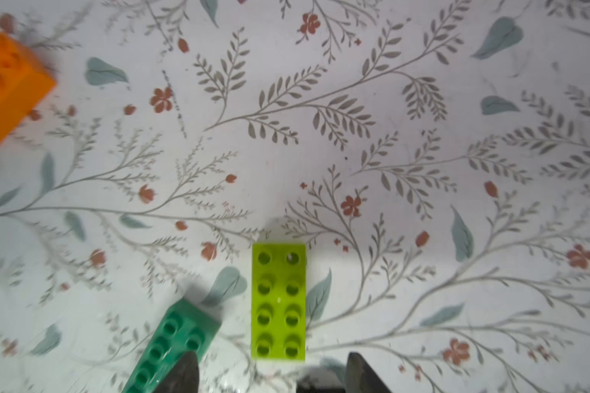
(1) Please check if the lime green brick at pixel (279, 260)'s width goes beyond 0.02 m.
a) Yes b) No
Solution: a
